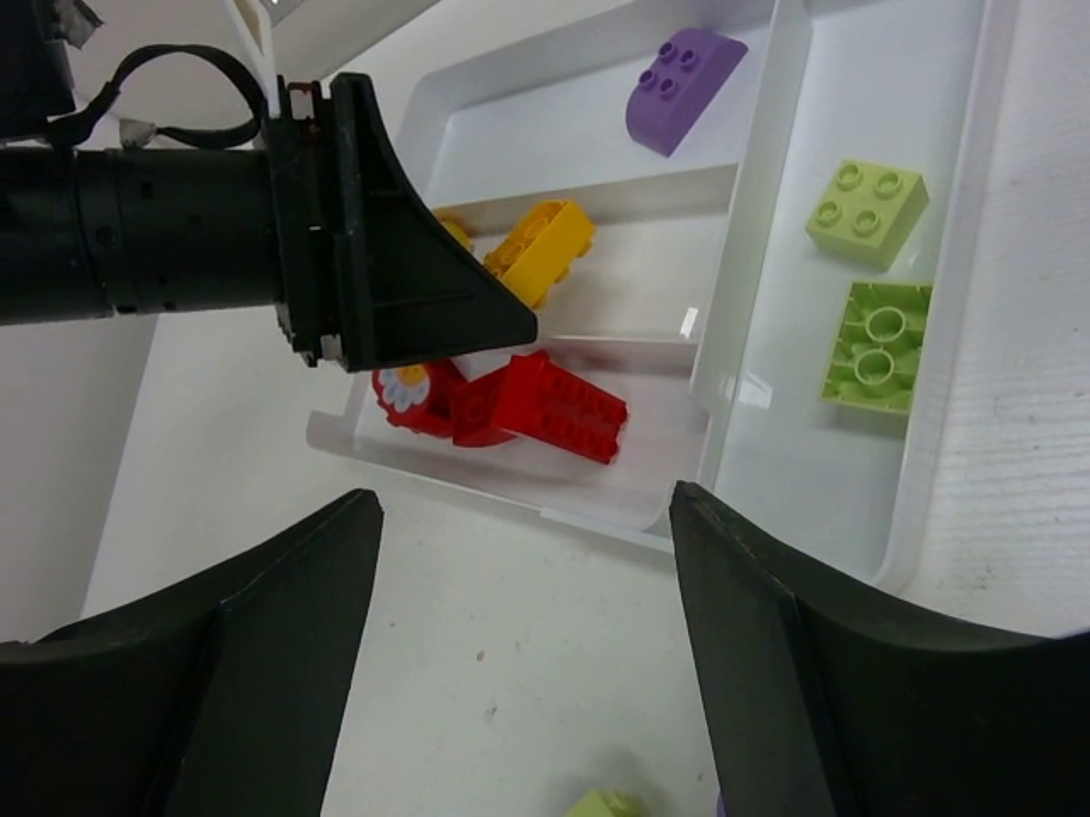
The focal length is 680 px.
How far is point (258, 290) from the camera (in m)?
0.24
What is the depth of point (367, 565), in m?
0.14
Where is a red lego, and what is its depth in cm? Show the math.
Pixel: (547, 404)
Edge pixels: (550, 443), (573, 377)
Span in pixels = √((573 - 550)² + (443 - 377)²) = 70 px
True span ≈ 2.9 cm
Distance = focal length · true span / span in pixels = 680 · 2.9 / 70 = 28.2 cm
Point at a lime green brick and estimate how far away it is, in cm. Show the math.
Pixel: (869, 211)
Edge pixels: (828, 188), (908, 233)
Span in pixels = √((908 - 828)² + (233 - 188)²) = 92 px
True span ≈ 3.5 cm
Distance = focal length · true span / span in pixels = 680 · 3.5 / 92 = 25.9 cm
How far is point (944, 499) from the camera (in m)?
0.23
